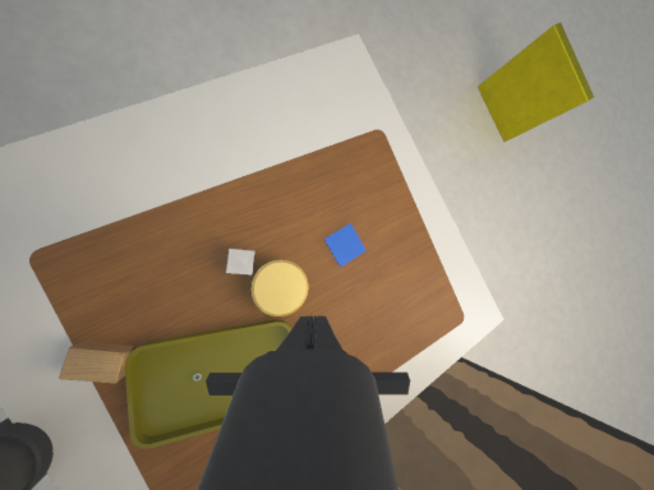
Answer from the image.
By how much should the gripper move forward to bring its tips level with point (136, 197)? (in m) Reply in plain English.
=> The remaining forward travel before the fingers are even with point (136, 197) is 0.218 m.
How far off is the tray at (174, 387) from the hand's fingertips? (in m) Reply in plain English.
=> The straight-line distance between the gripper tips and the tray is 0.311 m.
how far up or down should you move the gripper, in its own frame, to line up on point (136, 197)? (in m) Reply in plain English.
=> In the eye-in-hand camera, the up/down gap between the gripper's aim and point (136, 197) is 0.046 m up.
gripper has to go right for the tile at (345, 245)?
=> Yes
